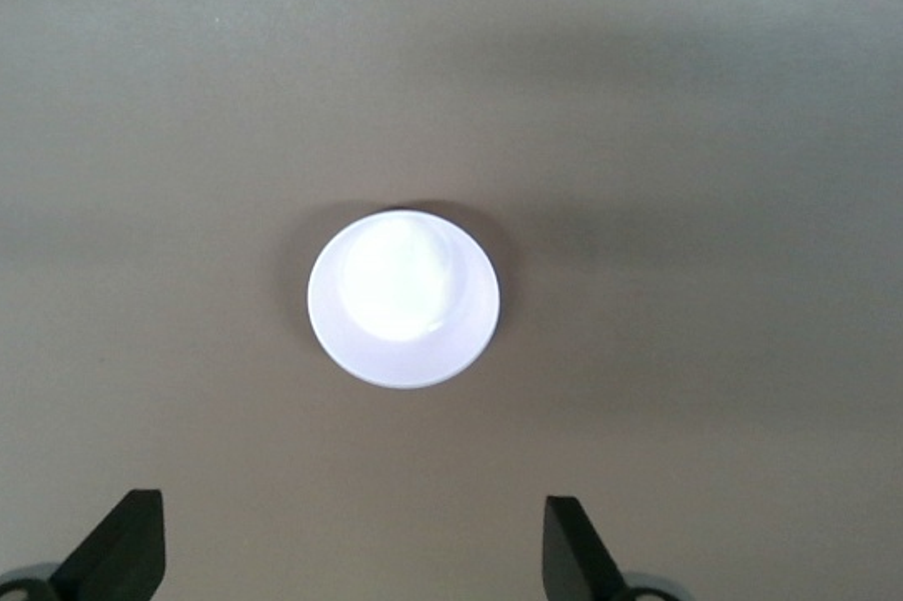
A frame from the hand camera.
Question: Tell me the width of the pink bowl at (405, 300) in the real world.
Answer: Looks like 0.120 meters.

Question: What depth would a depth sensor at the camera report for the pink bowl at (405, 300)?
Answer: Depth: 0.439 meters.

